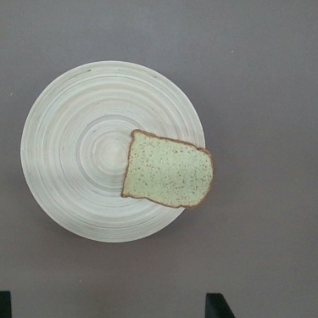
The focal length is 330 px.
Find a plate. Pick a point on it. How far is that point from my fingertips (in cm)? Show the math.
Where the fingertips would meet: at (110, 299), depth ~ 16.4 cm
Plate: at (111, 150), depth ~ 56.4 cm
Forward = object depth - fingertip depth = 56.4 - 16.4 = 40.0 cm
Right of the fingertips ~ -2.3 cm
Down from the fingertips ~ -10.4 cm
Straight-line distance = sqrt(forward**2 + right**2 + down**2) = sqrt(40.0**2 + (-2.3)**2 + (-10.4)**2) = 41.4 cm
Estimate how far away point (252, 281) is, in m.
0.633
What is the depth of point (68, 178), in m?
0.565
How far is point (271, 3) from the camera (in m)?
0.522
